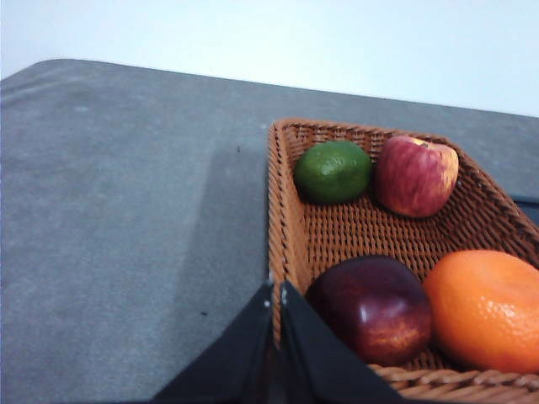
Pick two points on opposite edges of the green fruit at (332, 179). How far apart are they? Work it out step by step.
True span ≈ 5.7 cm
Endpoints: (332, 141), (332, 203)
Span in pixels = 203 − 141 = 62 px
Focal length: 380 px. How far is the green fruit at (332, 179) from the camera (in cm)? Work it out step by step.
Distance = focal length × true span / span in pixels = 380 × 5.7 / 62 = 34.9 cm
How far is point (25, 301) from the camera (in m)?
0.246
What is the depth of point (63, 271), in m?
0.272
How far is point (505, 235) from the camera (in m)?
0.295
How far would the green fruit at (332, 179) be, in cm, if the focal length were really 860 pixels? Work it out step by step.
Distance = focal length × true span / span in pixels = 860 × 5.7 / 62 = 79.1 cm
